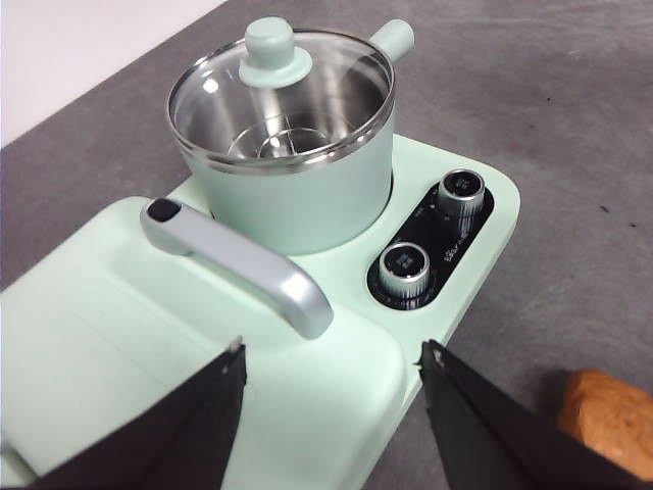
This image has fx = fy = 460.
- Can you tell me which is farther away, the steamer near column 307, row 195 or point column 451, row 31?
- It's point column 451, row 31.
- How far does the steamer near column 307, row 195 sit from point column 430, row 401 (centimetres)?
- 20.3 cm
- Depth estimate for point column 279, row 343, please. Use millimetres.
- I'd say 263 mm.
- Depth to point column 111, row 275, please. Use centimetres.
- It's 30.9 cm away.
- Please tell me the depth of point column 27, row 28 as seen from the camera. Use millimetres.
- Estimated at 542 mm.
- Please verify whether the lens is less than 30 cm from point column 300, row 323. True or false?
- true
